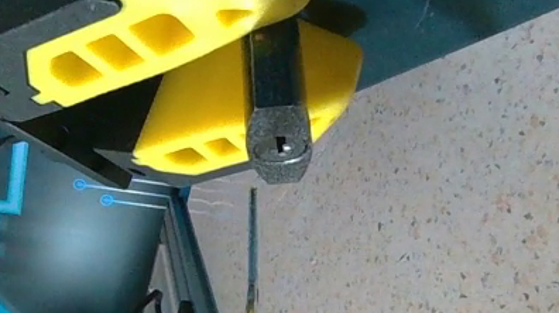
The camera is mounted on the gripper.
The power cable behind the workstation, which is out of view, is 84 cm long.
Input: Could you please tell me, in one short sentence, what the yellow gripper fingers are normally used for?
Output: They are normally used for grasping and holding objects.
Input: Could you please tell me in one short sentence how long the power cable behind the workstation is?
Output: The power cable is 84 cm long.
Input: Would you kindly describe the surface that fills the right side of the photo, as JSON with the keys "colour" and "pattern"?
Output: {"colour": "pale pinkish-beige", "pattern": "speckled"}
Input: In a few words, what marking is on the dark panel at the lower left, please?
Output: Blue circles with thin pale lines
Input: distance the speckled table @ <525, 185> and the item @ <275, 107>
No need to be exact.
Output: 128 millimetres
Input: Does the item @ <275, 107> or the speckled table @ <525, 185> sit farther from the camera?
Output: the speckled table
